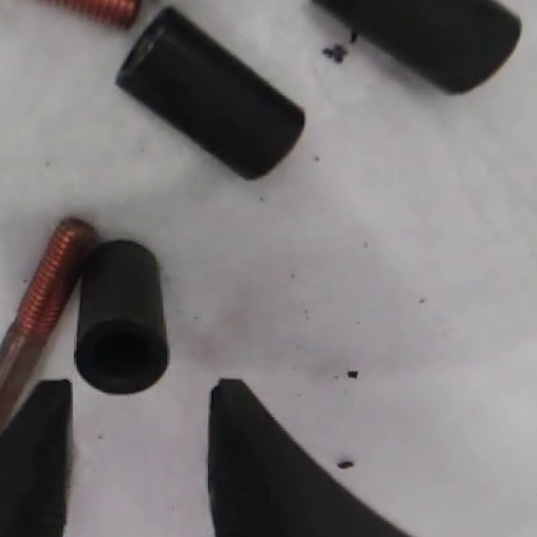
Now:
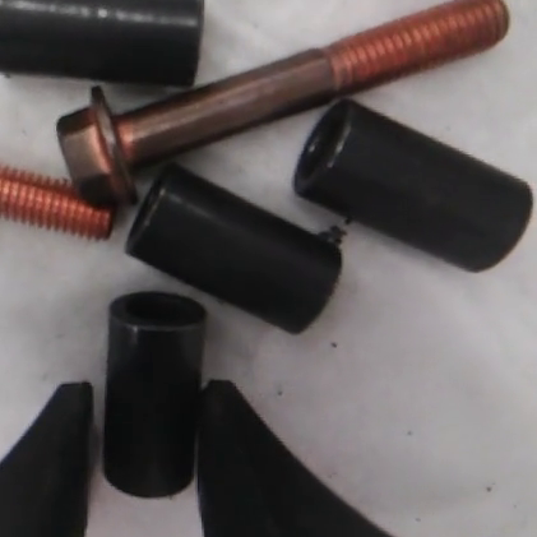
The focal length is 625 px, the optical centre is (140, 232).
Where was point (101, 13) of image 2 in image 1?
out of view
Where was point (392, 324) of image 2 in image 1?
[367, 146]
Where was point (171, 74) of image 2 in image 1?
out of view
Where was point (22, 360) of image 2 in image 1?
[27, 146]
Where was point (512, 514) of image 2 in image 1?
[433, 327]
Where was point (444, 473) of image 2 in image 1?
[384, 286]
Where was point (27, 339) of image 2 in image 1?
[34, 126]
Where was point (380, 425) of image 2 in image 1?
[339, 238]
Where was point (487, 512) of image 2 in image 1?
[413, 323]
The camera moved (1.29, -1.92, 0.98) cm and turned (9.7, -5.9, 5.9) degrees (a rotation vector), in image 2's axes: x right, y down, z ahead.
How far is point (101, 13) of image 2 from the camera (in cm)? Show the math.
Same point in image 1: out of view, so can't triangulate
Depth by eye: about 9.2 cm
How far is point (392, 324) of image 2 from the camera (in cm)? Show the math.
Same point in image 1: (367, 146)
Lens distortion: small
With the camera's turn undone = (367, 146) rotated by (-9.7, 5.9, -5.9) degrees = (435, 224)
Parallax in y = 224 - 324 = -100 px
Pixels from centre = 224 - 232 = -8 px
Depth = (focal length * move down - pixels from centre * move ahead) / parallax = (625 * (-1.92) - (-8) * 0.98) / (-100) = (-1200 - (-7.84)) / (-100) = -1192.16 / (-100) = 11.9 cm
